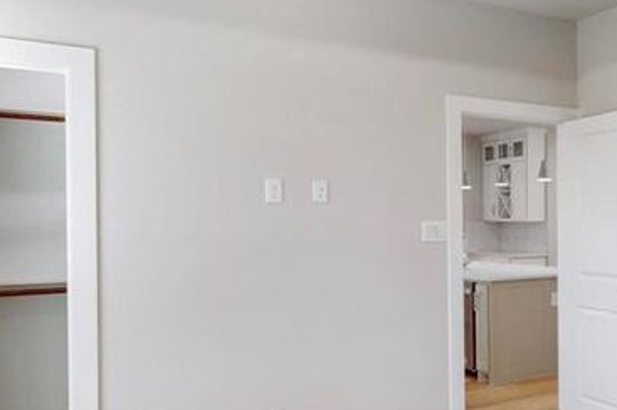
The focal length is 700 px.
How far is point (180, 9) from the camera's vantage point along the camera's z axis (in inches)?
136

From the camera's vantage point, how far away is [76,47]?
3280 mm

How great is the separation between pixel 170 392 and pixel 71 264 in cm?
71

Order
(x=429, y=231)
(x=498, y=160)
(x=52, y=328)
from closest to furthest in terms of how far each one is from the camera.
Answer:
(x=429, y=231) → (x=52, y=328) → (x=498, y=160)

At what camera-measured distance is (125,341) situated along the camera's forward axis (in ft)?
10.9

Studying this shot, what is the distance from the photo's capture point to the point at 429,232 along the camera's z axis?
3.84 metres

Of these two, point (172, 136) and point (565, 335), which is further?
point (565, 335)

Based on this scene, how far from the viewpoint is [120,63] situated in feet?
11.0

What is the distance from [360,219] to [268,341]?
0.78 meters

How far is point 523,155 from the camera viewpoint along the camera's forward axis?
6.95 metres

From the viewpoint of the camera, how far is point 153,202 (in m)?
3.37

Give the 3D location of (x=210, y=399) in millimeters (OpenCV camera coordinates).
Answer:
(-422, 911, 3428)

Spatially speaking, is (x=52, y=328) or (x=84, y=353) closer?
(x=84, y=353)

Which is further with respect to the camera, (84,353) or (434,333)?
(434,333)

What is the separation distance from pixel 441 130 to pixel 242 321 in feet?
4.90

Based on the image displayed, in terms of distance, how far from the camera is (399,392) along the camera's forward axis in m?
3.77

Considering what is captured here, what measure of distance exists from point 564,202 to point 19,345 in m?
3.45

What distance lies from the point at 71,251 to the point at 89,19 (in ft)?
3.27

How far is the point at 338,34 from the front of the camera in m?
3.71

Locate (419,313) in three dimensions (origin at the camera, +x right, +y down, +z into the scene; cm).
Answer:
(63, 60, 382)

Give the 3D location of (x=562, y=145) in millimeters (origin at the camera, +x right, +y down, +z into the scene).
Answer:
(1620, -386, 4227)

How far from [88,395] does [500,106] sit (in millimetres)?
2602

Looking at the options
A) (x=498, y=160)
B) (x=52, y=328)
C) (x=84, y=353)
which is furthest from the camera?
(x=498, y=160)
